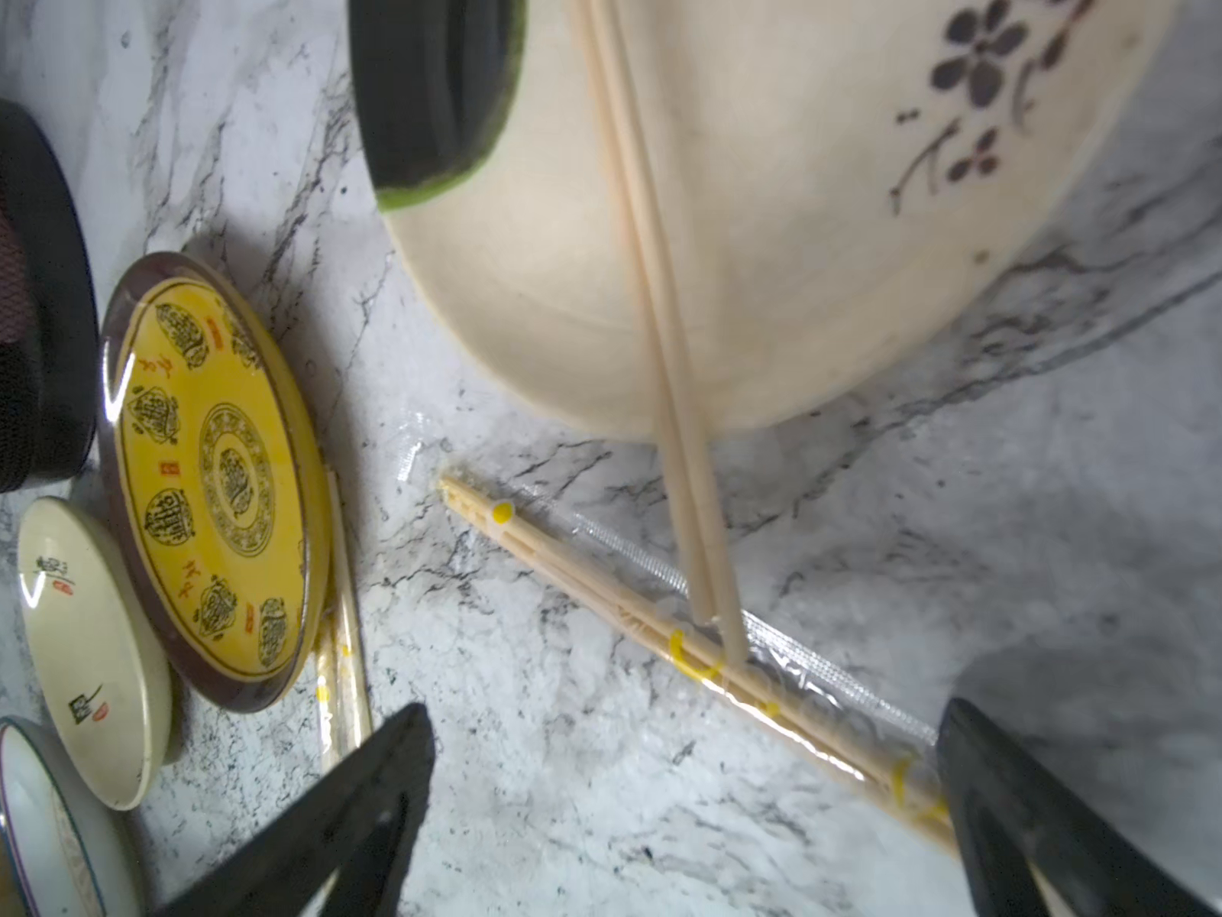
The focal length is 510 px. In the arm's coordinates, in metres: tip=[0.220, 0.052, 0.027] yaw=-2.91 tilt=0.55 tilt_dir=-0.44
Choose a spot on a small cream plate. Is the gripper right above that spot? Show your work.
Small cream plate: pixel (101, 666)
Spot straight below the gripper: (732, 675)
Error right in the image ~ -0.378 m
Error up in the image ~ -0.094 m
Image right, in the arm's axes = (cos(yaw), sin(yaw)) = (cos(-2.91), sin(-2.91)) = (-0.973, -0.230)
Image up, in the arm's axes = (-sin(yaw), cos(yaw)) = (0.230, -0.973)
Move = error right * image right + error up * image up = -0.378 * (-0.973, -0.230) + (-0.094) * (0.230, -0.973) = (0.346, 0.178) m
Goal = tip + move = (0.220, 0.052) + (0.346, 0.178) = (0.566, 0.230) m
Distance to move = sqrt(0.346**2 + 0.178**2) = 0.389 m
Lined up (within 0.02 m)? 0.389 >= 0.02, so no
